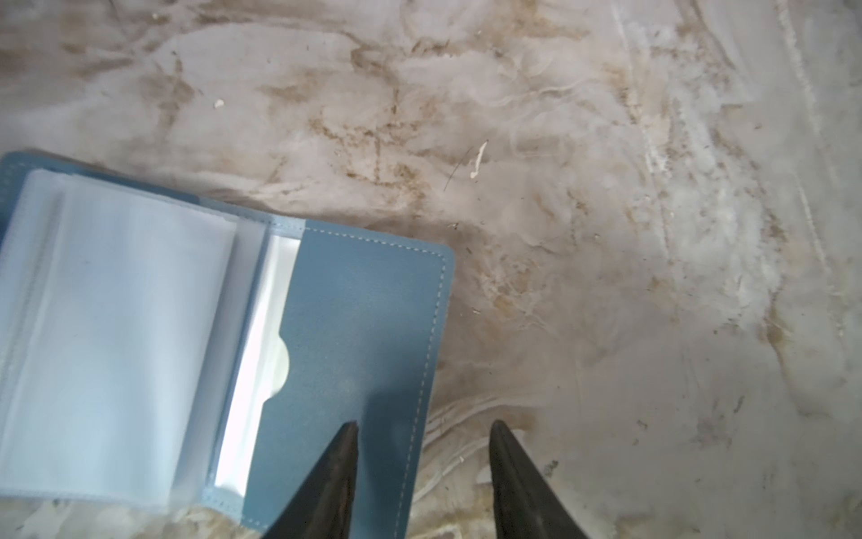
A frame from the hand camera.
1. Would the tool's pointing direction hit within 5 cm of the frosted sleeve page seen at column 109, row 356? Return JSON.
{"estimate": false}
